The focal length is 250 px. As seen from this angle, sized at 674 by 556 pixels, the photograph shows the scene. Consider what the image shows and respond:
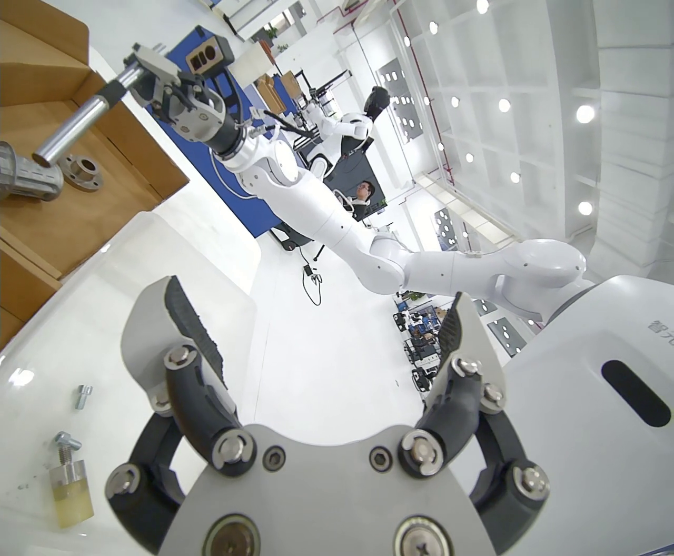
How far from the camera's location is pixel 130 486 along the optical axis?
6.0 centimetres

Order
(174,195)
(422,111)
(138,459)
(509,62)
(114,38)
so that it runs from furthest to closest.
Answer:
(422,111), (509,62), (114,38), (174,195), (138,459)

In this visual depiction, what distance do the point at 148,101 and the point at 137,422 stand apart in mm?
376

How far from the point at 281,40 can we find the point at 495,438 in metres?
7.255

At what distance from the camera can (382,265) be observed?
1.653 ft

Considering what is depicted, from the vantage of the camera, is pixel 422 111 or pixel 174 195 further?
pixel 422 111

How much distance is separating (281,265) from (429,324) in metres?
3.725

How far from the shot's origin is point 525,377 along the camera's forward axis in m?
0.299

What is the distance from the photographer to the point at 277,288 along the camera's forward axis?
222.9cm

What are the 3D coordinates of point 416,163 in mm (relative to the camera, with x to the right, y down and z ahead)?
(2149, -2907, 5993)

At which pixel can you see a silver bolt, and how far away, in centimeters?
(65, 442), 19.2 centimeters

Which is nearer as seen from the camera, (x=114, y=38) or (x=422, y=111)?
(x=114, y=38)

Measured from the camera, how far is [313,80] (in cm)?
544.5

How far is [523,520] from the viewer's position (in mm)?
55

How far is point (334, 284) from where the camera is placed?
3731mm

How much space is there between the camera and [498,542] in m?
0.052

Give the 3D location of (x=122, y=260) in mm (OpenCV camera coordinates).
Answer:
(-279, -32, 332)

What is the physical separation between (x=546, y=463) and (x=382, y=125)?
6.572m
